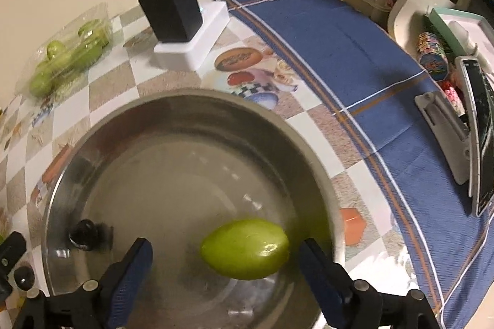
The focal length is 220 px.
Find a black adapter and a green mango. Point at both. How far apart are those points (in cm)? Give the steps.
Black adapter: pixel (170, 6), depth ≈ 13.7 cm
Green mango: pixel (245, 249), depth ≈ 11.4 cm
Difference across the image ≈ 19.5 cm
Depth difference = 13.7 - 11.4 = 2.3 cm
Straight-line distance = √(difference across the image² + depth difference²) = √(19.5² + 2.3²) = 19.6 cm
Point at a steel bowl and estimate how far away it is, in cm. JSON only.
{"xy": [174, 165], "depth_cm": 17.2}
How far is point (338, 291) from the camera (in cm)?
6.5
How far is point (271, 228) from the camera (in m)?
0.117
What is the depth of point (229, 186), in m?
0.161
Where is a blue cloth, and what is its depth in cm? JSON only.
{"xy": [356, 61], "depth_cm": 18.3}
